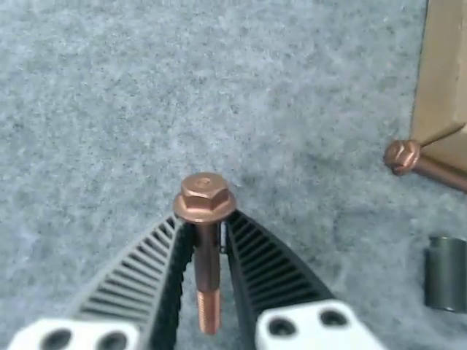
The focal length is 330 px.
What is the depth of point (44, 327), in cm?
7.1
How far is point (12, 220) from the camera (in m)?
0.159
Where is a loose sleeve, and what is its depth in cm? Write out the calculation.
Location: (446, 270)
Edge pixels: (445, 236), (445, 310)
Size in the image = 310 − 236 = 74 px
Physical size ≈ 3.4 cm
Depth = focal length × physical size / size in the image = 330 × 3.4 / 74 = 15.2 cm
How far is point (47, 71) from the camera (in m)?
0.188
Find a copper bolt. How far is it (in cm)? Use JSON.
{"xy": [206, 251], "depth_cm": 11.3}
